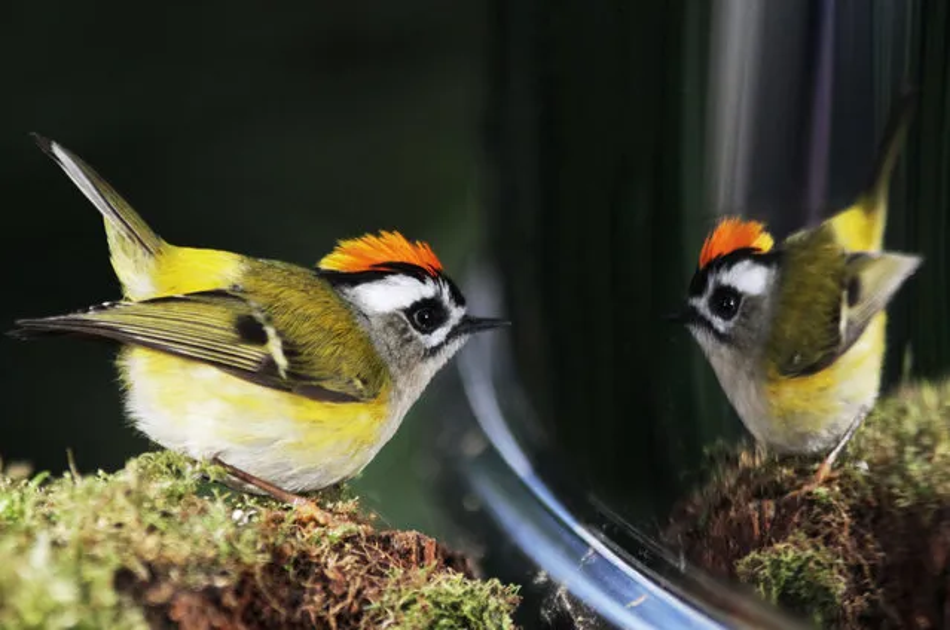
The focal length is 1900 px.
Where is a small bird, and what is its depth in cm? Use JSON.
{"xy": [266, 345], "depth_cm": 28.5}
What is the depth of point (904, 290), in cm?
25.7
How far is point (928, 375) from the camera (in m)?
0.259
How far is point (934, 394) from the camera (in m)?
0.259
